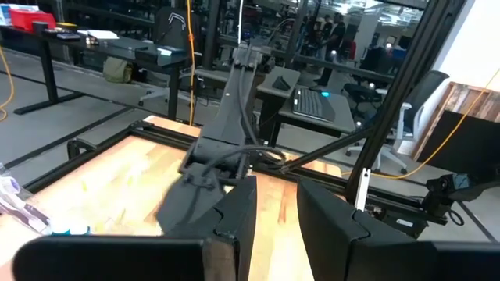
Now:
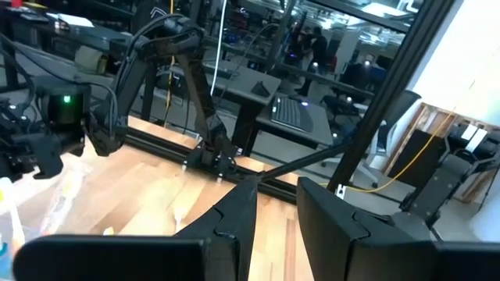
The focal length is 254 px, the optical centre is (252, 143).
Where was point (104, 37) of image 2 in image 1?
[129, 47]
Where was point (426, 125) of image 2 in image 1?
[457, 105]
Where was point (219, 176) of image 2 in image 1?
[250, 168]
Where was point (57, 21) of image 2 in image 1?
[87, 37]
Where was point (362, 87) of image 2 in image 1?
[385, 72]
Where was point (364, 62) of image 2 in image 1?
[385, 45]
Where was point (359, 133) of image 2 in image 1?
[380, 118]
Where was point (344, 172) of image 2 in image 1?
[367, 159]
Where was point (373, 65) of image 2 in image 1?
[396, 47]
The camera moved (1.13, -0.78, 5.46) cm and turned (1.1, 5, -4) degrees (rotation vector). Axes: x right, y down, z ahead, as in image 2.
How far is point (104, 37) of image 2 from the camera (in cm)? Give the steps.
In image 1: (129, 47)
Lens distortion: small
With the camera's turn undone = (129, 47) rotated by (-1.1, -5, 4) degrees = (109, 39)
Parallax in x = 109 - 104 = 5 px, too small to triangulate
Depth by eye ~ 210.7 cm
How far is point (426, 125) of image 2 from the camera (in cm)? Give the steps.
In image 1: (457, 105)
Lens distortion: small
With the camera's turn undone = (457, 105) rotated by (-1.1, -5, 4) degrees = (424, 125)
Parallax in x = 424 - 426 = -2 px, too small to triangulate
Depth by eye ~ 319.8 cm
